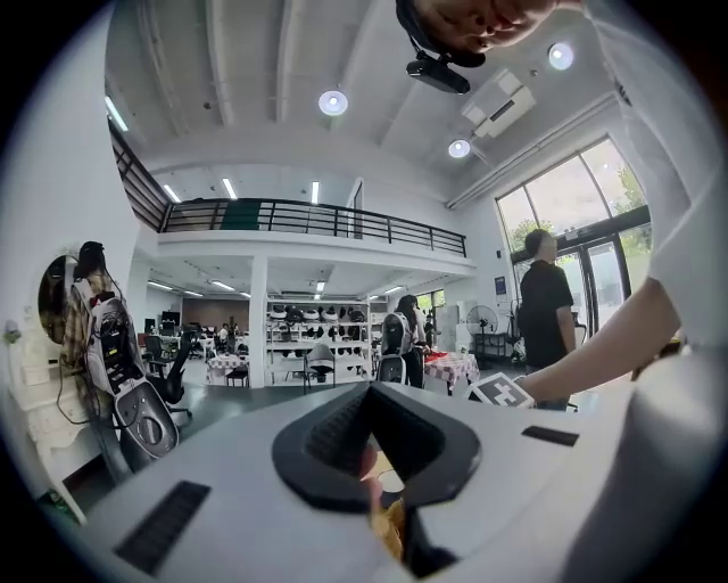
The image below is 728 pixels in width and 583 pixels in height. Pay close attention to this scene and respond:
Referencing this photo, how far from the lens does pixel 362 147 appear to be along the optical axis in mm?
3615

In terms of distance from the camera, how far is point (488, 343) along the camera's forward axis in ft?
12.008

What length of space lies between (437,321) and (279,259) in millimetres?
4586

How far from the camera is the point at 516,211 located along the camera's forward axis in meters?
3.210

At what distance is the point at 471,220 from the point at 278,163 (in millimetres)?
5200

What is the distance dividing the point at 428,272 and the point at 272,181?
4.895m

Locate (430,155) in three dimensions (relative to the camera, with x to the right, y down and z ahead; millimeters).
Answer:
(1766, -3807, 3775)

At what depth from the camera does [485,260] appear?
3930 mm

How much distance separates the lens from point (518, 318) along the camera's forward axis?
304.1 centimetres

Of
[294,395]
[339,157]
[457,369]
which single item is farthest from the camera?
[339,157]

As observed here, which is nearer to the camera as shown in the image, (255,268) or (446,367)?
(446,367)

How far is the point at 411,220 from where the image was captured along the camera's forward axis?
4081mm

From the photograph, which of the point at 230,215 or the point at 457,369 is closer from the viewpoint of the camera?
the point at 457,369

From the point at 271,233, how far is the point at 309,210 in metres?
1.176

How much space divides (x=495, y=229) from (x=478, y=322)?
241.1 centimetres

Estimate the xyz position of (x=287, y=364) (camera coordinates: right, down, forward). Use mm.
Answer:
(-1513, 1359, 3002)

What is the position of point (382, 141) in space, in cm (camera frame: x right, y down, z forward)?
(42.6, -386.1, 348.3)

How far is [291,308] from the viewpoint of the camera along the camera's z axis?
301.8cm

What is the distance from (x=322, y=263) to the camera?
331.8 centimetres

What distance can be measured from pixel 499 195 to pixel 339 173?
13.682 feet

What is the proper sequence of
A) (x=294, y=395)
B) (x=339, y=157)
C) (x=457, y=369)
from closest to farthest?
(x=457, y=369) → (x=294, y=395) → (x=339, y=157)

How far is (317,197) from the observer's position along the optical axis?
4770 millimetres

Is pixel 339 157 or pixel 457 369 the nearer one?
pixel 457 369
